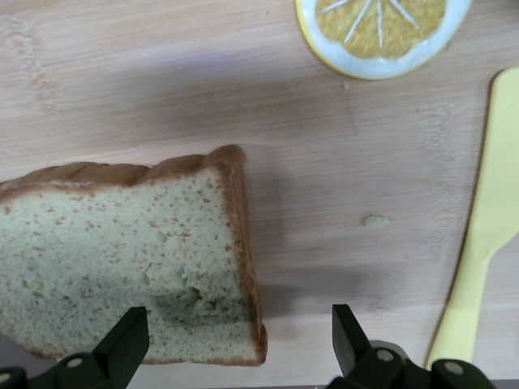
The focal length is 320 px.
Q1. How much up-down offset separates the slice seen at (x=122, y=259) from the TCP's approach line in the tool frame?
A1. 0.032 metres up

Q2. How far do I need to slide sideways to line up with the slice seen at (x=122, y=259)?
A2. 0.053 metres left

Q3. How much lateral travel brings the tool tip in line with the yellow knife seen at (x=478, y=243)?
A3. 0.112 metres right

